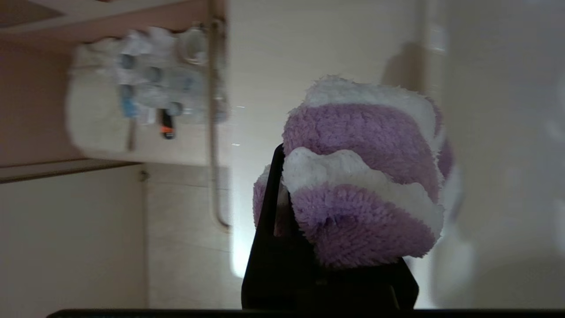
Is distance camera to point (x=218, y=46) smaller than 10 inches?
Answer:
no
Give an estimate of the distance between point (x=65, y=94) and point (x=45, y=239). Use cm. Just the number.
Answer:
56.0
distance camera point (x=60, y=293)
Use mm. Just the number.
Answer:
1142
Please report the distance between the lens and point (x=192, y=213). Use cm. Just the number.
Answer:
142.4
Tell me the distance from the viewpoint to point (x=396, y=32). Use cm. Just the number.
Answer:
29.9
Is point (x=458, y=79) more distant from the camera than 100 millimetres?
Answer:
yes
